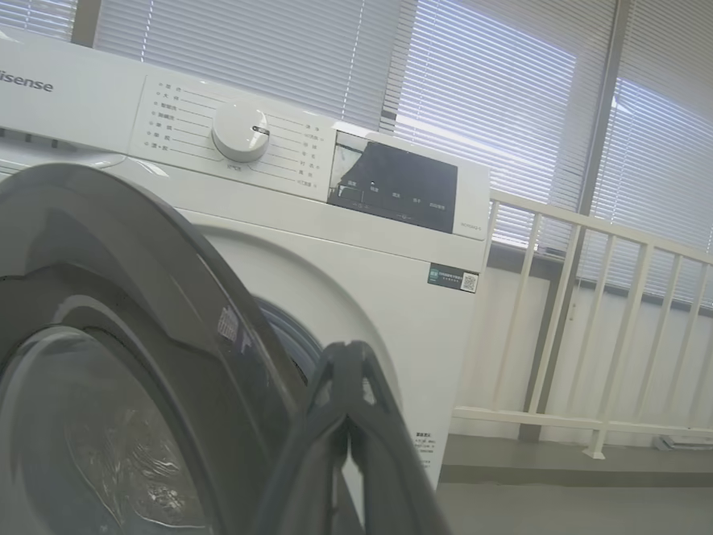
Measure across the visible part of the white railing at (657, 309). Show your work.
Actual size ≈ 74.0 cm
Endpoints: (624, 431), (675, 243)
Size in pixels = √((675 - 624)² + (431 - 243)²) = 195 px
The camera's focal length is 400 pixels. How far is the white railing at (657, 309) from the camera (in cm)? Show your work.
Depth = focal length · actual size / size in pixels = 400 · 74.0 / 195 = 151.8 cm
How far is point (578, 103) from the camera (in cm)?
152.1
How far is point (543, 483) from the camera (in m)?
1.385
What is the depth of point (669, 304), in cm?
151.0
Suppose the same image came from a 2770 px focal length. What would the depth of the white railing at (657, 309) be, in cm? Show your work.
Depth = focal length · actual size / size in pixels = 2770 · 74.0 / 195 = 1051.2 cm
